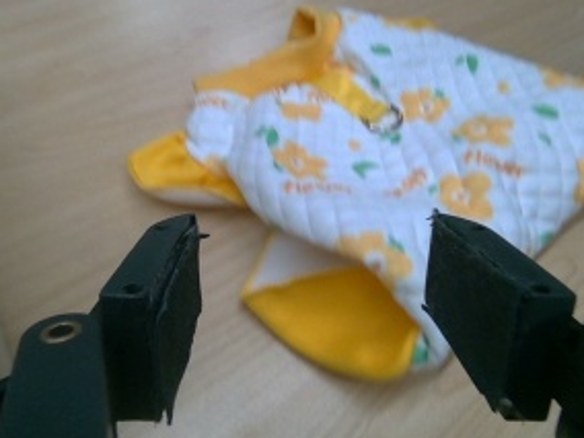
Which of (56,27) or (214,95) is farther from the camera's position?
(56,27)

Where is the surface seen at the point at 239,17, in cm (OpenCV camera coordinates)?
(-4.1, -15.5, 34.0)

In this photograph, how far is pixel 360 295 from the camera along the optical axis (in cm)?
18.7

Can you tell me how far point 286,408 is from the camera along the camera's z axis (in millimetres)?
171

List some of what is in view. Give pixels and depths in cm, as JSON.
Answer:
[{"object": "yellow sleeve", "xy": [340, 319], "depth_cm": 18.4}, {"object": "garment", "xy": [406, 151], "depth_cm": 23.6}]

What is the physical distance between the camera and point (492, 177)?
209 millimetres

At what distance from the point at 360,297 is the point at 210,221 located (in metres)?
0.084

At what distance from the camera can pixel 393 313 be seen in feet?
0.584

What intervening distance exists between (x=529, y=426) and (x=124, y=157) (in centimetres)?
22.8

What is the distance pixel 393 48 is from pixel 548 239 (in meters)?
0.143

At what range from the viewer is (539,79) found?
25.1 cm

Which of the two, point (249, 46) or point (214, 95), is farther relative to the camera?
point (249, 46)

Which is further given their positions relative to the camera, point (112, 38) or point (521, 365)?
point (112, 38)

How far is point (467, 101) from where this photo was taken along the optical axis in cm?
26.2

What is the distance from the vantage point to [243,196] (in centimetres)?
21.3

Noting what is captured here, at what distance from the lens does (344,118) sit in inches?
9.90

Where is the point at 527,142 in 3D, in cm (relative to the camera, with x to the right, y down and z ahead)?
(11.3, -3.7, 22.1)

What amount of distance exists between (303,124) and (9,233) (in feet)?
0.524
